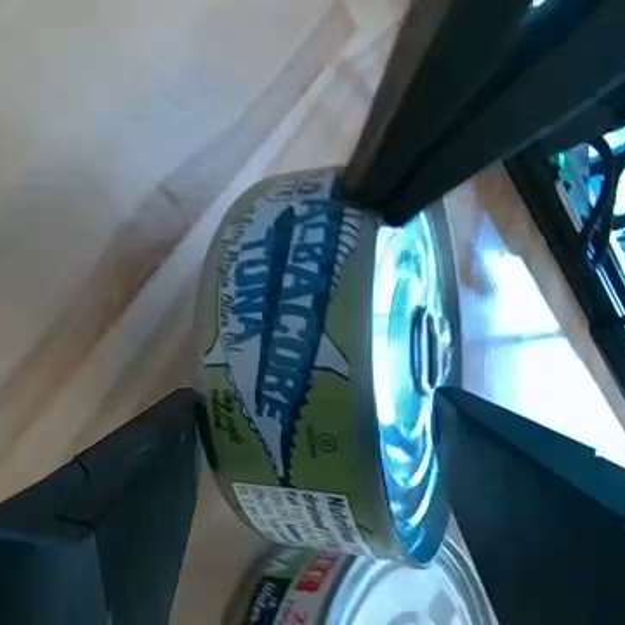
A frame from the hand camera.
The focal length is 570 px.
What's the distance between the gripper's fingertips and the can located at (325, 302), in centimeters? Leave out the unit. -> 2.9
